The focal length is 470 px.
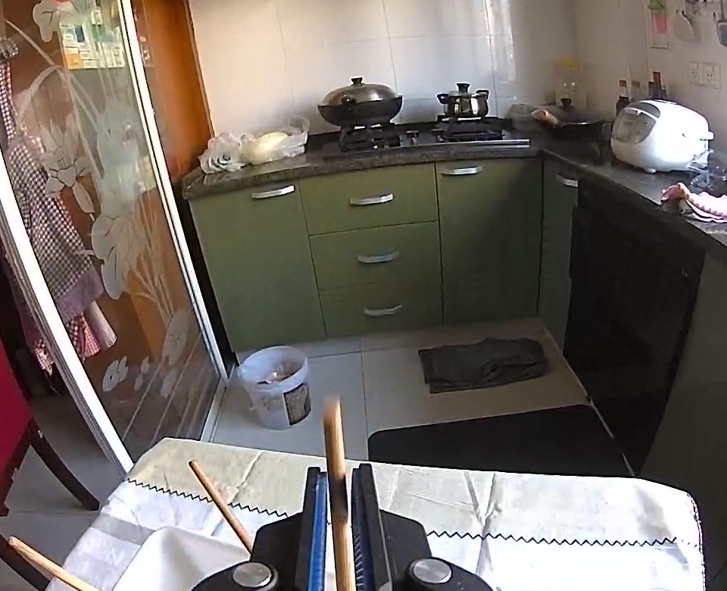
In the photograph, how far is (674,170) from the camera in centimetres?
114.2

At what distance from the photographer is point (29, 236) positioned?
0.738 meters

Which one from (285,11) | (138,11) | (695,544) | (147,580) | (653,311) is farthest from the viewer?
(285,11)

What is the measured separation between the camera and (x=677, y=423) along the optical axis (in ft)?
2.903

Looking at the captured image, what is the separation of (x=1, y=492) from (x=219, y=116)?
1.737 m

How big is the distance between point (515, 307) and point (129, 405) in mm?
1461

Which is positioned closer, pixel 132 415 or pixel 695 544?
pixel 695 544

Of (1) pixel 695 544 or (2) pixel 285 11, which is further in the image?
(2) pixel 285 11

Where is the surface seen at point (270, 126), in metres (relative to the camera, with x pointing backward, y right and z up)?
(-1.985, -0.401, 0.774)

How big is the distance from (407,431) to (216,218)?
39.25 inches

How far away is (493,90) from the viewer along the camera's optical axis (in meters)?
1.941

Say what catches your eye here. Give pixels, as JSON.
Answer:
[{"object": "chopstick", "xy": [341, 539]}]

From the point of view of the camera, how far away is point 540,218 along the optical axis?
5.405 ft

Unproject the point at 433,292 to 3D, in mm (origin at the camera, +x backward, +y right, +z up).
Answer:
(-1790, 269, 16)

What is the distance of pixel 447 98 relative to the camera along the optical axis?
1700 mm

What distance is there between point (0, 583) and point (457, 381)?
1.788 meters

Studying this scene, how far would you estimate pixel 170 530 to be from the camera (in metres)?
0.213

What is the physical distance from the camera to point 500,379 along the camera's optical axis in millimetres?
1654
